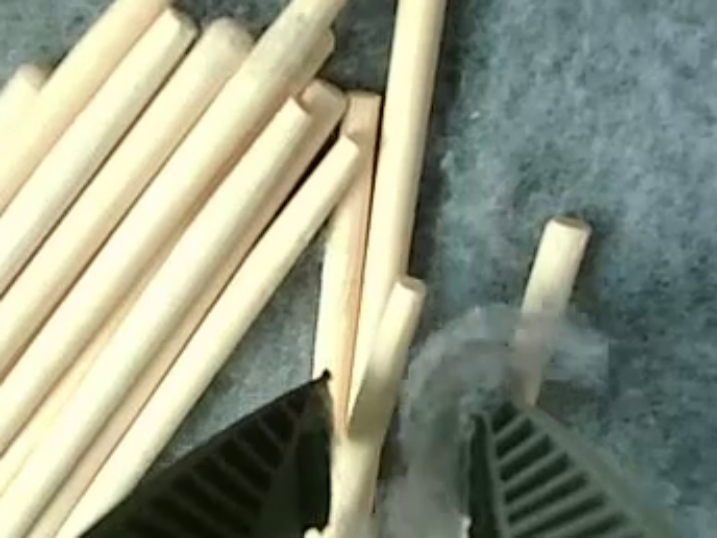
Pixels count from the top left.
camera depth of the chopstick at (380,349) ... 12.8 cm
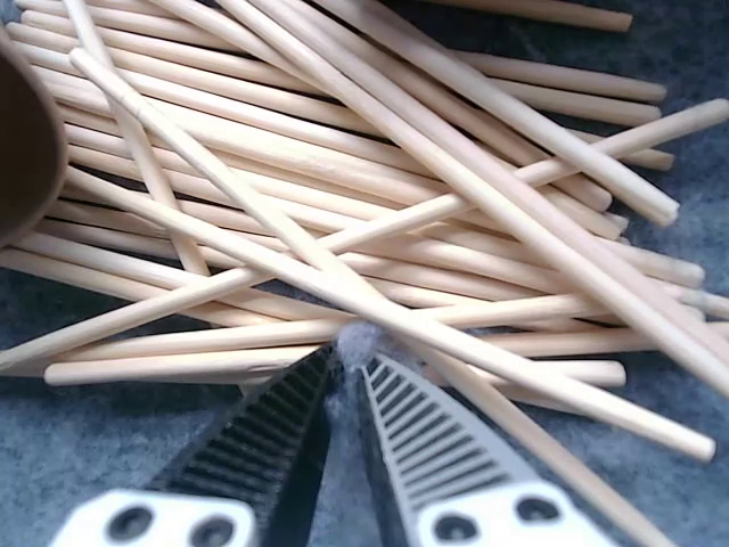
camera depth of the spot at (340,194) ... 13.7 cm
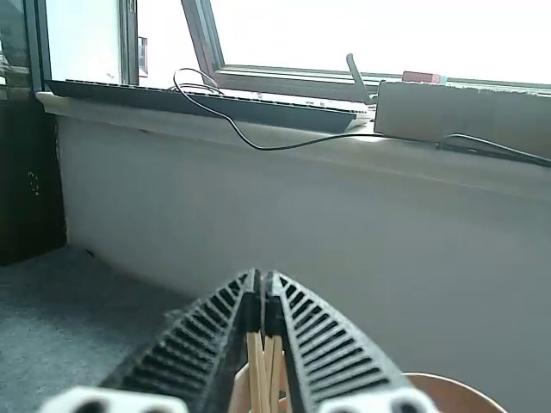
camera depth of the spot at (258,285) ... 12.5 cm
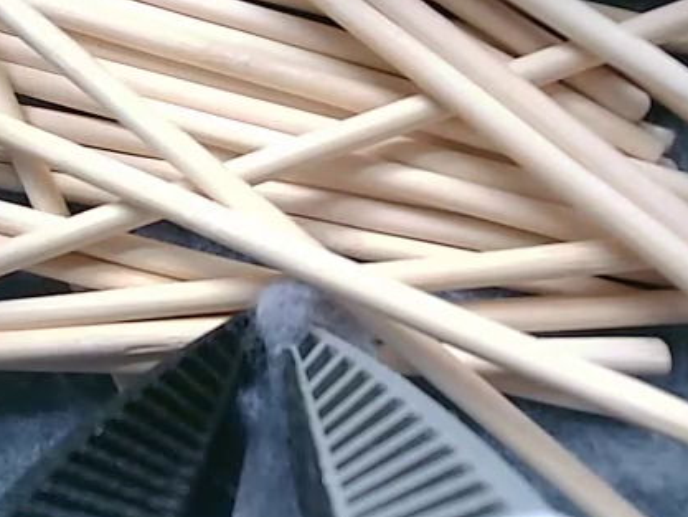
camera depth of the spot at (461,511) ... 8.2 cm
